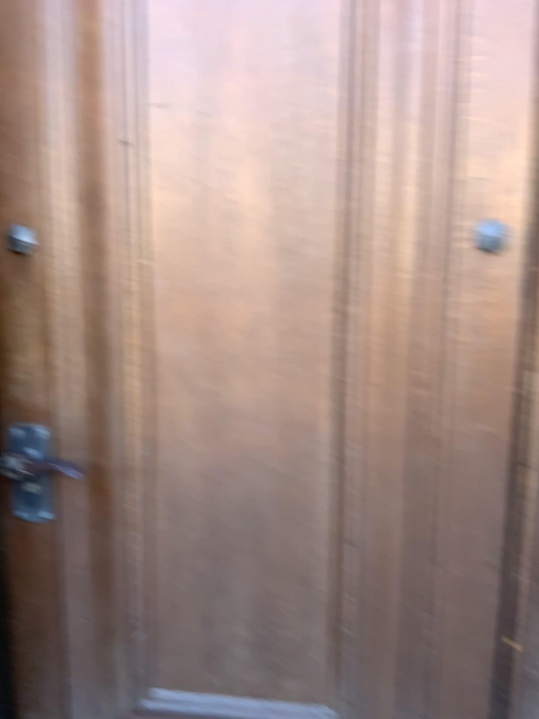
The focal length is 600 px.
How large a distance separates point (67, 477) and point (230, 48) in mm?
929

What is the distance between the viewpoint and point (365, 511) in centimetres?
123

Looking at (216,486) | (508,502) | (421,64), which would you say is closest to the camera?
(421,64)

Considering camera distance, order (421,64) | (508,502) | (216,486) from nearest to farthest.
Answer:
1. (421,64)
2. (508,502)
3. (216,486)

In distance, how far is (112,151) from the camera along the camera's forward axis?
1196 mm

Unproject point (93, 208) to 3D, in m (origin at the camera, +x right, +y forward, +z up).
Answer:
(-0.37, 1.24, 0.31)

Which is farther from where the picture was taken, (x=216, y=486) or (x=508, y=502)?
(x=216, y=486)

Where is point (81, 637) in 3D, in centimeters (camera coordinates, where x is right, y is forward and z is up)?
(-43, 137, -63)

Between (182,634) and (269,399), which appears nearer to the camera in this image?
(269,399)

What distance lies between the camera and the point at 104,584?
1.34m

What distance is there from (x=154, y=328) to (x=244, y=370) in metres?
0.20

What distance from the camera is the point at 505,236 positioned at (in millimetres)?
1127

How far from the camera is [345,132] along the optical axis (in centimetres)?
114

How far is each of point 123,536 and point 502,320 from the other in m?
0.90

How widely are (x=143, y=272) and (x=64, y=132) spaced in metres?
0.33

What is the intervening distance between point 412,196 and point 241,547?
0.80m

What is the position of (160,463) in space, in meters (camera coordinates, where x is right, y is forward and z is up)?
(-0.24, 1.29, -0.23)

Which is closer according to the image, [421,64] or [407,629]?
[421,64]

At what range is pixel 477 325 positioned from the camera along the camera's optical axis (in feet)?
3.80

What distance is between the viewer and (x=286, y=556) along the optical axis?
128 centimetres

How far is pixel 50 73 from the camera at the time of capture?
3.97 ft

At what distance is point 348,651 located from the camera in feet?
4.16

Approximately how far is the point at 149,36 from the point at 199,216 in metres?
0.35
